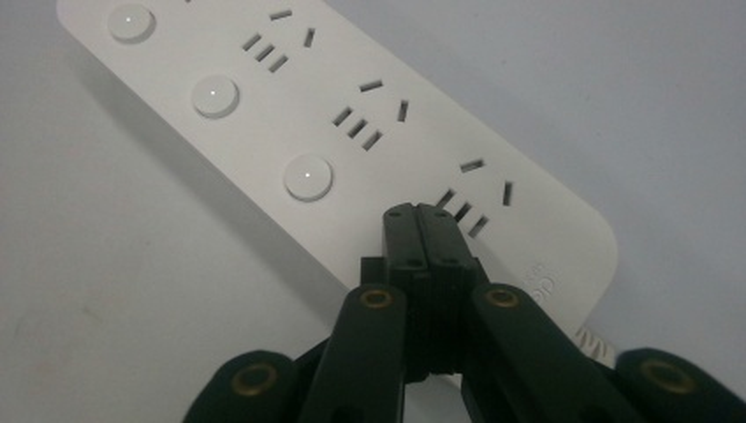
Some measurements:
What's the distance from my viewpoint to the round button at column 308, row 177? 5 inches
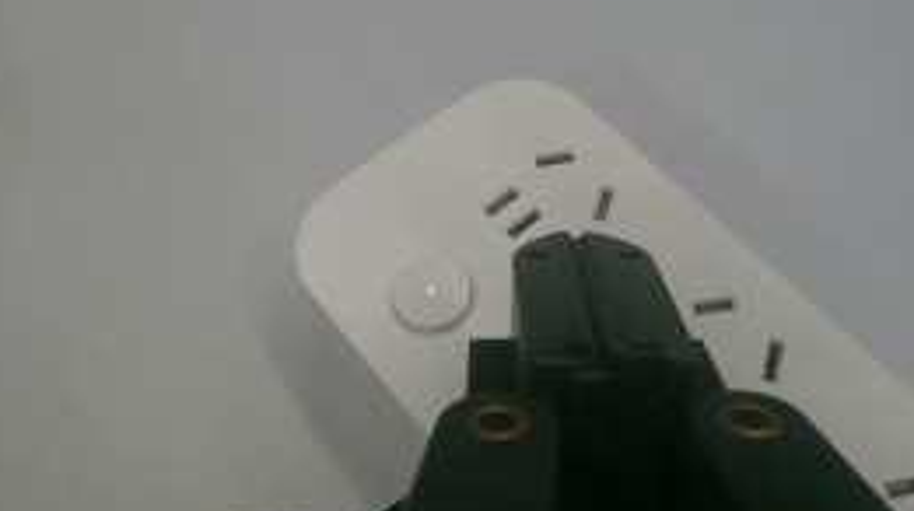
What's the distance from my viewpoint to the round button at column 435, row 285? 5 inches
